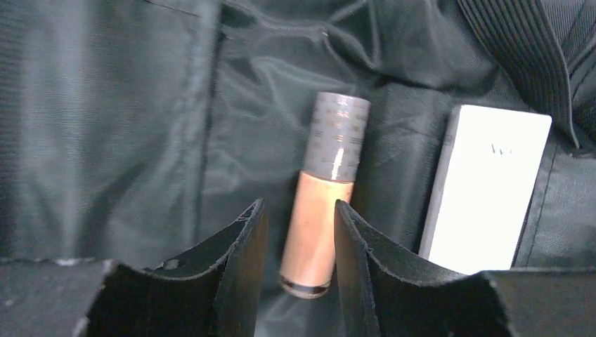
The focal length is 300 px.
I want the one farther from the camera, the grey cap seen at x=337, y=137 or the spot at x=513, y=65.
grey cap seen at x=337, y=137
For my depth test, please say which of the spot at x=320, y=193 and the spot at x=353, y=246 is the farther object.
spot at x=320, y=193
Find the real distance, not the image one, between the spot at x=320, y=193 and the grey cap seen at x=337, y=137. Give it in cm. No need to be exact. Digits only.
3
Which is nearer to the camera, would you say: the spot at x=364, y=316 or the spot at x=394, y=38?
spot at x=364, y=316
